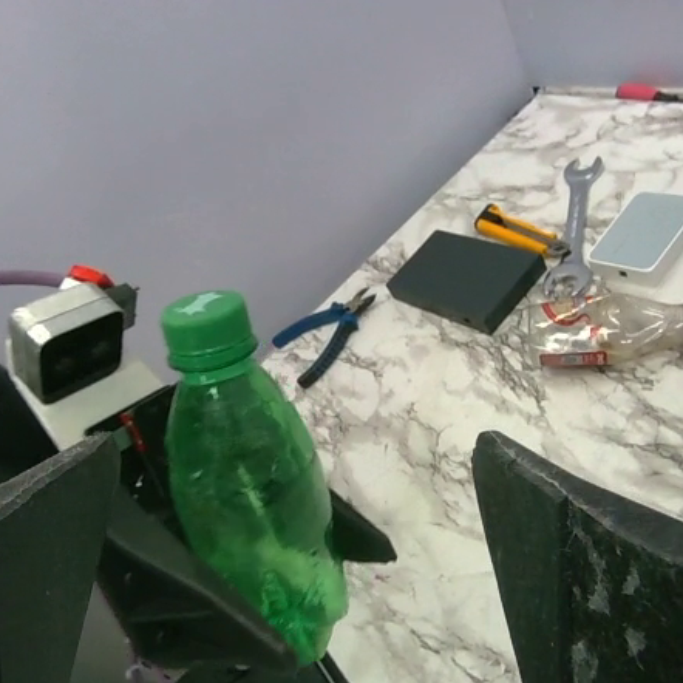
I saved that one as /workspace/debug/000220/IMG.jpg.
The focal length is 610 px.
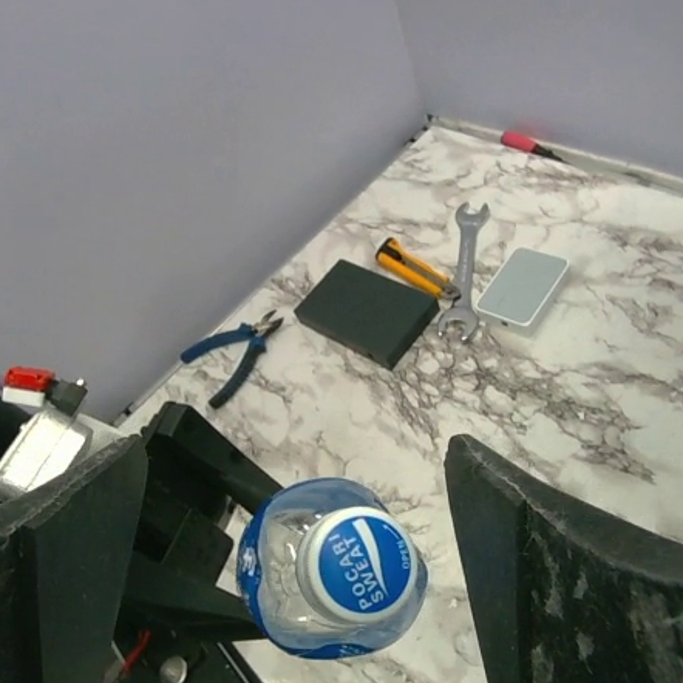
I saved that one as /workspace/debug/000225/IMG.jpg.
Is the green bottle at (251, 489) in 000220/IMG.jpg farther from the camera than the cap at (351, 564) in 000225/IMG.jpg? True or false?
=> true
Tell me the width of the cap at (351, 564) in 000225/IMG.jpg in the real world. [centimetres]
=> 3.0 cm
